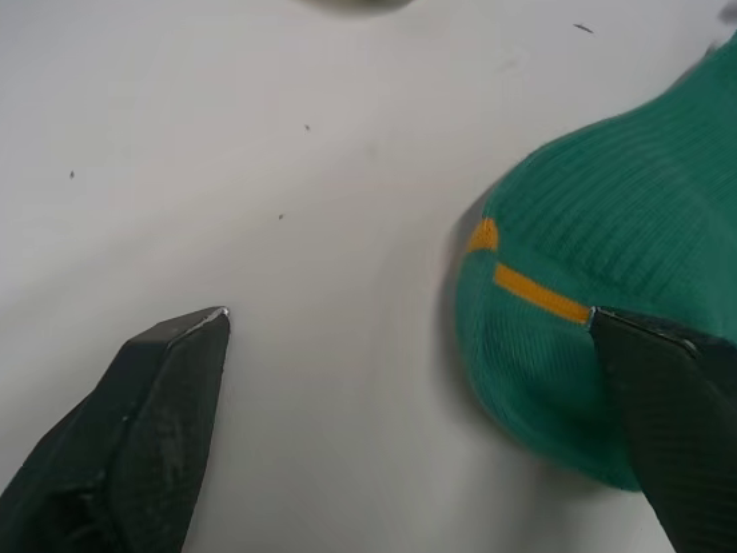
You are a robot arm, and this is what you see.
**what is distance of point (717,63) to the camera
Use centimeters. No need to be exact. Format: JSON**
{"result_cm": 18}

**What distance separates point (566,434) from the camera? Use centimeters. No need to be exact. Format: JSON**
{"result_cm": 10}

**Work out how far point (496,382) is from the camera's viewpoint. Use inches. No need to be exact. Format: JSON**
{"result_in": 4}

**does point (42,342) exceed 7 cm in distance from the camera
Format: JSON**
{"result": true}

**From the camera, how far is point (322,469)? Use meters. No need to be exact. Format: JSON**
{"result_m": 0.09}

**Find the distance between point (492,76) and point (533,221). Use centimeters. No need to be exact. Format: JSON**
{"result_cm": 7}

